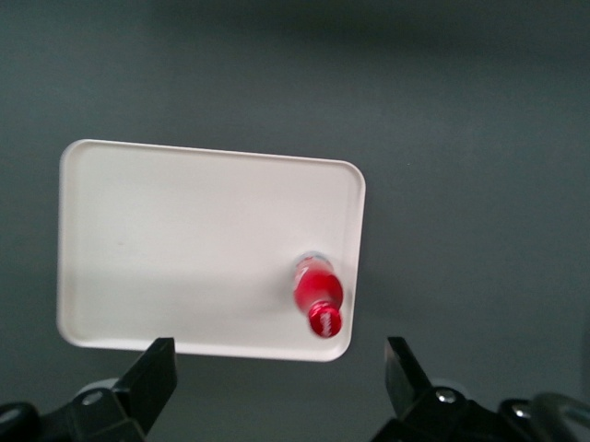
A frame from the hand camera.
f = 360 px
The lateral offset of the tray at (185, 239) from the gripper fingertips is 13.6 centimeters to the left.
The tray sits 45.1 centimeters from the camera.
